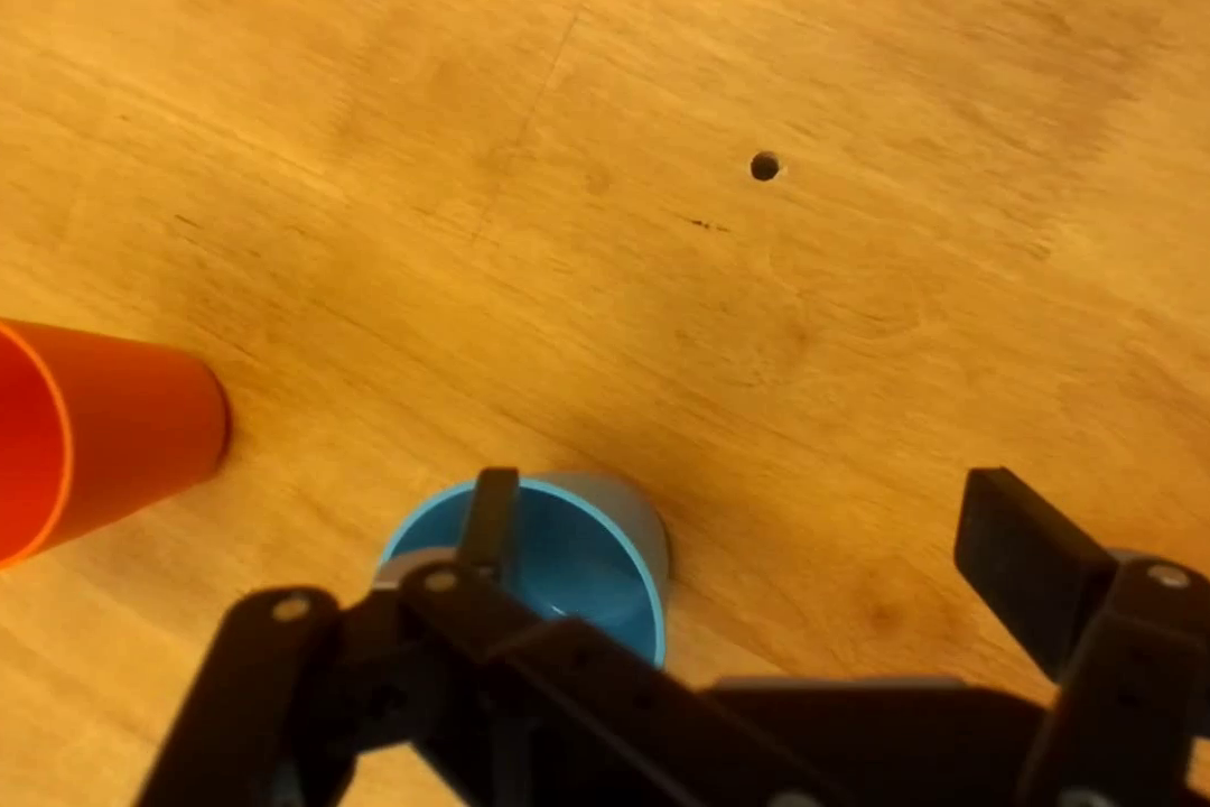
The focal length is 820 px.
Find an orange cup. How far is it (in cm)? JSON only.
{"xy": [10, 410], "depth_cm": 29.8}
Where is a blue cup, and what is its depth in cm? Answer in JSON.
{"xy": [588, 569], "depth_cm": 28.7}
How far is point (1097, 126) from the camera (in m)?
0.242
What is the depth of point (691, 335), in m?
0.274
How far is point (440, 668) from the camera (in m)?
0.109
